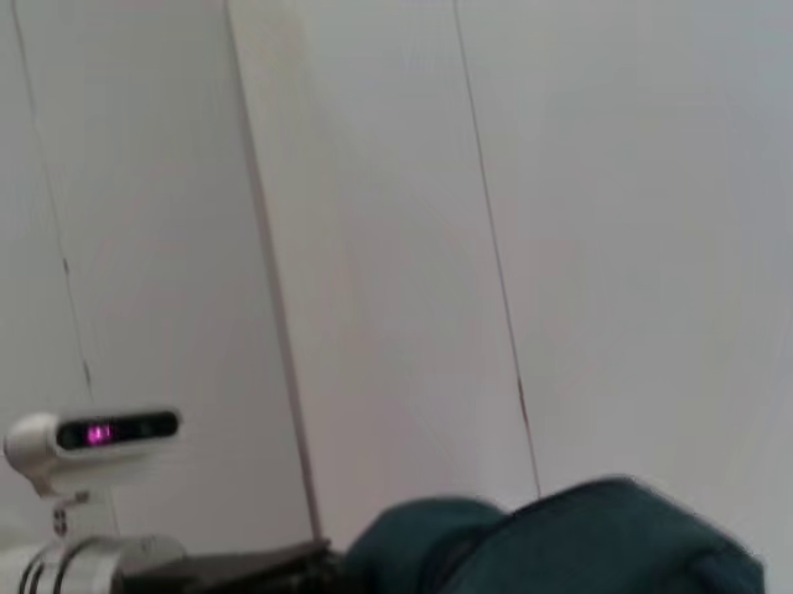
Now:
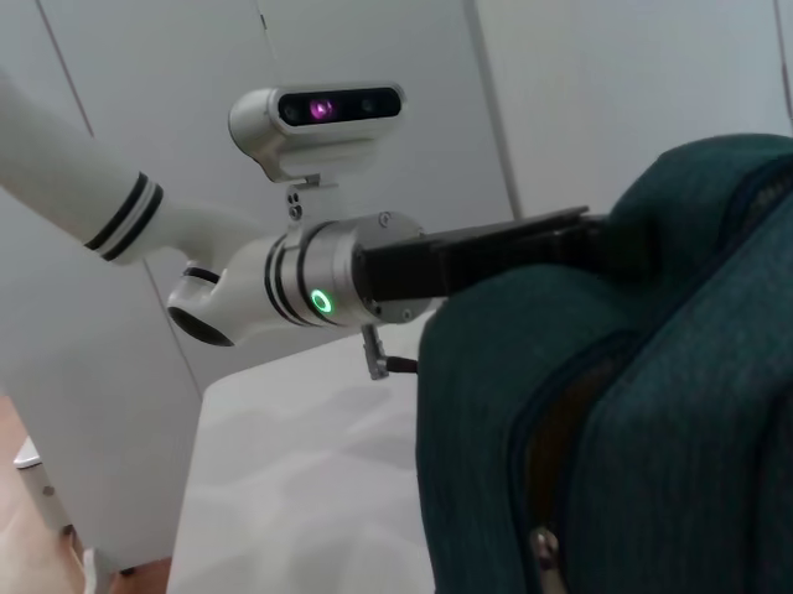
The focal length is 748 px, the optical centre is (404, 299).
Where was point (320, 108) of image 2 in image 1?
[98, 432]
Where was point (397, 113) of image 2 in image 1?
[173, 434]
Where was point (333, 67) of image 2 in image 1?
[134, 336]
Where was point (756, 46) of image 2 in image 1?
[497, 375]
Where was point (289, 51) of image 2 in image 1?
[89, 318]
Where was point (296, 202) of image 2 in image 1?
[62, 518]
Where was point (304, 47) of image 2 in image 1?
[105, 316]
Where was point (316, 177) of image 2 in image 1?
[86, 493]
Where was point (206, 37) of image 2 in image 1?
[2, 299]
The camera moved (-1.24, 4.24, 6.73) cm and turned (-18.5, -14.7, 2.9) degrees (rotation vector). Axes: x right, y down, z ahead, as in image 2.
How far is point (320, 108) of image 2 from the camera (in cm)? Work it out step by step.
Same point in image 1: (98, 432)
Lens distortion: small
With the camera's turn undone = (98, 432) rotated by (18.5, 14.7, -2.9) degrees = (308, 196)
Parallax in y = 196 - 108 = 88 px
Pixels from centre = 196 - 299 = -103 px
Depth = (focal length * move down - pixels from centre * move ahead) / parallax = (748 * 4.24 - (-103) * 6.73) / 88 = (3171.52 - (-693.19)) / 88 = 3864.71 / 88 = 43.9 cm
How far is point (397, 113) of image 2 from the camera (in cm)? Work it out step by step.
Same point in image 1: (173, 434)
Lens distortion: small
With the camera's turn undone = (173, 434) rotated by (18.5, 14.7, -2.9) degrees = (375, 195)
Parallax in y = 195 - 113 = 82 px
Pixels from centre = 195 - 299 = -104 px
Depth = (focal length * move down - pixels from centre * move ahead) / parallax = (748 * 4.24 - (-104) * 6.73) / 82 = (3171.52 - (-699.92)) / 82 = 3871.44 / 82 = 47.2 cm
